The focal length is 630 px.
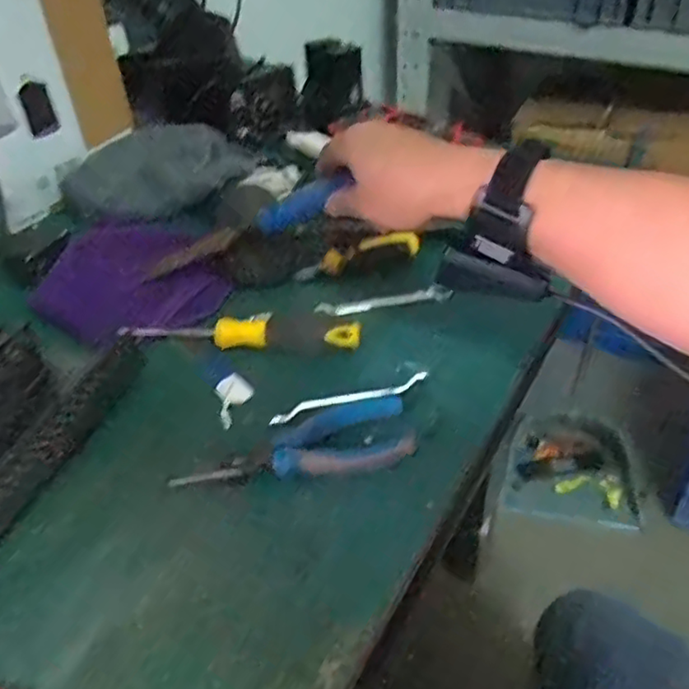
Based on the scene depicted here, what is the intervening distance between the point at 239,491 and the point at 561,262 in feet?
0.79

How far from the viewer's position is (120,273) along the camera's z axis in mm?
575

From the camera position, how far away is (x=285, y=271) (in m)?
0.58

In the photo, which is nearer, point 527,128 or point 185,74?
point 185,74

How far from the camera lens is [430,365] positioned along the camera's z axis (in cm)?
47.8

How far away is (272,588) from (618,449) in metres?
1.25

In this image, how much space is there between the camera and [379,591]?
0.35m

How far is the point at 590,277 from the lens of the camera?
0.36 meters

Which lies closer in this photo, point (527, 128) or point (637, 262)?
point (637, 262)

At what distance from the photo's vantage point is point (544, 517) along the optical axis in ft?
4.48

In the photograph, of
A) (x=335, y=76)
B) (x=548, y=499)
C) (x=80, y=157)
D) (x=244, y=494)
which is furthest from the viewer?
(x=548, y=499)

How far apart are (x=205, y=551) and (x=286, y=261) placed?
291mm

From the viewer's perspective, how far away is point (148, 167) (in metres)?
0.69

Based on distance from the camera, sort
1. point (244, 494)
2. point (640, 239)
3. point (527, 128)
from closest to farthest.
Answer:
1. point (640, 239)
2. point (244, 494)
3. point (527, 128)

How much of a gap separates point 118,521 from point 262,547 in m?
0.09

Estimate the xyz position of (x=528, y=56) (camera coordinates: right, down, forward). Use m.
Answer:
(0.462, -0.725, 1.585)

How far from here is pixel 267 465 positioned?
412 millimetres

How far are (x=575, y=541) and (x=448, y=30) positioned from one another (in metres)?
1.25

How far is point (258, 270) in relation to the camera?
1.886ft

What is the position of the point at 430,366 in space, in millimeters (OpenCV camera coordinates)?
(65, 17, 478)

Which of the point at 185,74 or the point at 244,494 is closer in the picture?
the point at 244,494

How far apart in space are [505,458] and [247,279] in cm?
98.8

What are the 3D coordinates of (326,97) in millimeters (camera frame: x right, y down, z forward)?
(-25, -343, 876)
